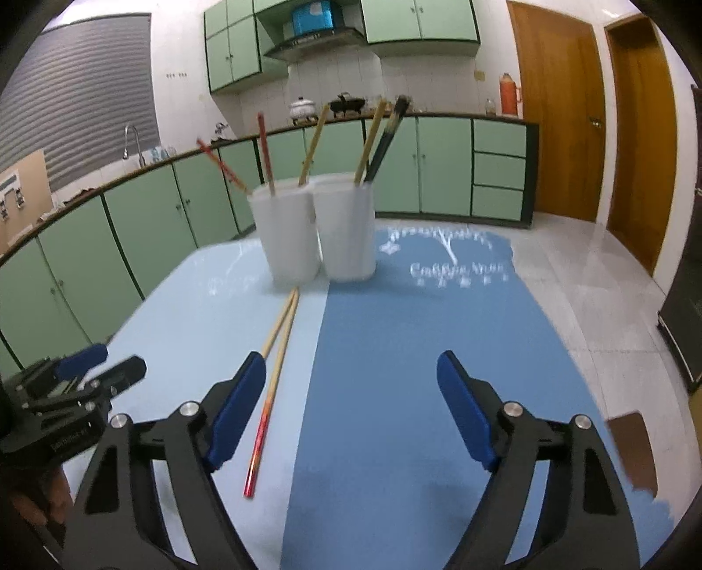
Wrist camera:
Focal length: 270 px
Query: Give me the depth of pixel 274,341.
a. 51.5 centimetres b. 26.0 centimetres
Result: b. 26.0 centimetres
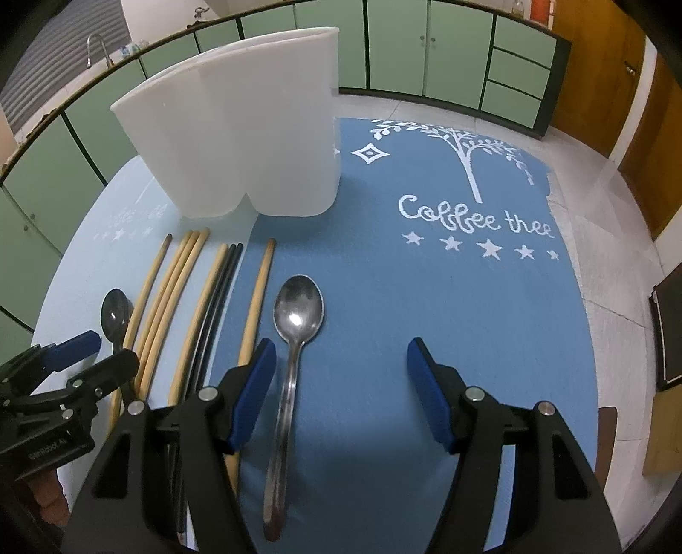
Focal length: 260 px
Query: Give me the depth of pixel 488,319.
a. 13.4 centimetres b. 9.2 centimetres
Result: a. 13.4 centimetres
